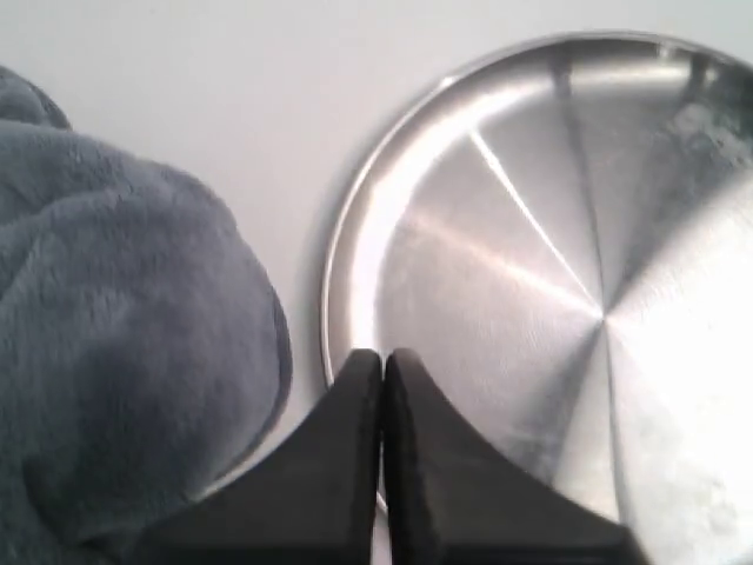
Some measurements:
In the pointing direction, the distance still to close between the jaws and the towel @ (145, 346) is 69 millimeters.
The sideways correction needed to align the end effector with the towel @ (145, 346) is 76 millimeters left.
